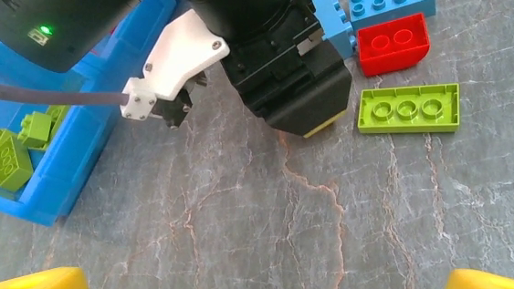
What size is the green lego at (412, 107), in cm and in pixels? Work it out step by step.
Physical size ~ 6.4 cm
Edges: (359, 109), (459, 107)
Apparent size = sqrt((459 - 359)**2 + (109 - 107)**2) = 100 px
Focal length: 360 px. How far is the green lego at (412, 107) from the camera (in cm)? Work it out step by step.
Depth = focal length * physical size / apparent size = 360 * 6.4 / 100 = 23.0 cm
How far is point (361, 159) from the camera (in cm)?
25.7
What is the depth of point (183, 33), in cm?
22.0
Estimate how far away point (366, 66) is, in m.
0.27
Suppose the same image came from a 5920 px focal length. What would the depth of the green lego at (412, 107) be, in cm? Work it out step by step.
Depth = focal length * physical size / apparent size = 5920 * 6.4 / 100 = 378.9 cm
